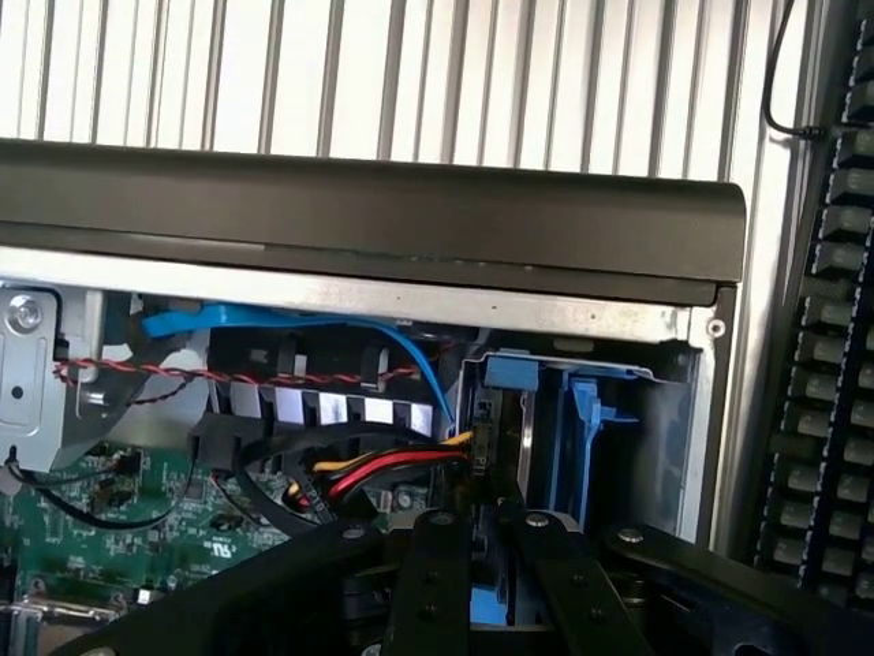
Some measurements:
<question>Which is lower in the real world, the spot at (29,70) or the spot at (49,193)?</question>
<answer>The spot at (29,70)</answer>
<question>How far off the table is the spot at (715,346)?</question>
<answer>17.4 centimetres</answer>
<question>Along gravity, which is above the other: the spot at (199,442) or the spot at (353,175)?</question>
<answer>The spot at (353,175)</answer>
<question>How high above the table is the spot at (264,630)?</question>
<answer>24.6 centimetres</answer>
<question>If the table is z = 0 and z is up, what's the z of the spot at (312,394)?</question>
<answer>10.2 centimetres</answer>
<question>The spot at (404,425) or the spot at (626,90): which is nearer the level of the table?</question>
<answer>The spot at (626,90)</answer>
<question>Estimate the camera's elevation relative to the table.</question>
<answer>32.8 centimetres</answer>
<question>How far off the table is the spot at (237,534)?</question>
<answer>1.7 centimetres</answer>
